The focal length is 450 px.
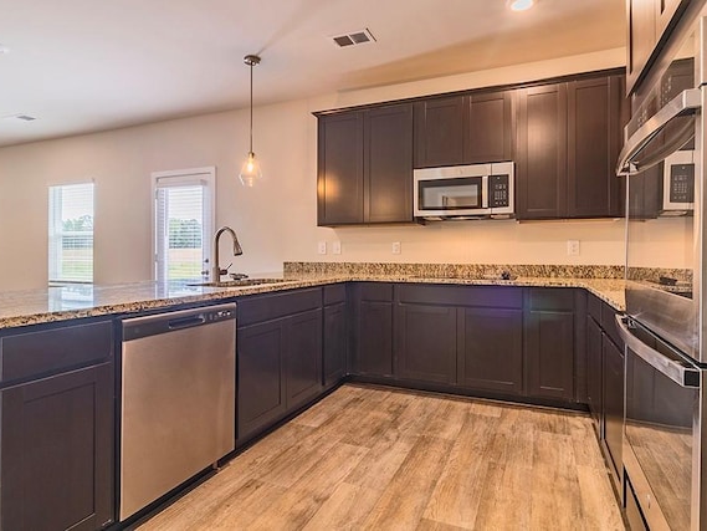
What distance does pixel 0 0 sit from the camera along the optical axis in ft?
8.95

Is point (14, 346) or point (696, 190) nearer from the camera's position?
point (696, 190)

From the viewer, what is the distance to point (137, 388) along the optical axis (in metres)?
1.78

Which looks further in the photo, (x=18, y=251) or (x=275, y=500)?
(x=18, y=251)

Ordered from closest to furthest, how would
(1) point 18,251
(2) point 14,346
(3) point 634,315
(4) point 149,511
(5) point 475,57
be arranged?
1. (2) point 14,346
2. (3) point 634,315
3. (4) point 149,511
4. (5) point 475,57
5. (1) point 18,251

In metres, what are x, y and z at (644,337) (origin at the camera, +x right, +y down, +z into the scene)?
(0.91, 0.23, 1.45)

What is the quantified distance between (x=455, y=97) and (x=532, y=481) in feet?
9.12

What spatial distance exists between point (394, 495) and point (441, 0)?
276cm

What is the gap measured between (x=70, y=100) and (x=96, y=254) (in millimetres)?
1904

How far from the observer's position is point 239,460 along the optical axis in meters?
2.40

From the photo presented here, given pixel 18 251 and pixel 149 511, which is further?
pixel 18 251

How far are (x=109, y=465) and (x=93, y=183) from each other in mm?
4851

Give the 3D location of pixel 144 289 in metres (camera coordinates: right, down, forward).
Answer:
(-1.11, 0.13, 2.38)

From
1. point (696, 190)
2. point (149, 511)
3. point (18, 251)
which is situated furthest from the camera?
point (18, 251)

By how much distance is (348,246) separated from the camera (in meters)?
4.36

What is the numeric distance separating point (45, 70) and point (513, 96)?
3.83m

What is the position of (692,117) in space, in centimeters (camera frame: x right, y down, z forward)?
(76, -33, 103)

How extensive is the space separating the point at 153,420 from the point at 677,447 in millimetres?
1794

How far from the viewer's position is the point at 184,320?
2014 millimetres

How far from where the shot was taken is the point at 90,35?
316cm

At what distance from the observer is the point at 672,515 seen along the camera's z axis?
1175 millimetres

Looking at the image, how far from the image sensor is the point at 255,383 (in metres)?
2.56

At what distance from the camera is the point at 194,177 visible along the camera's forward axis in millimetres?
5021
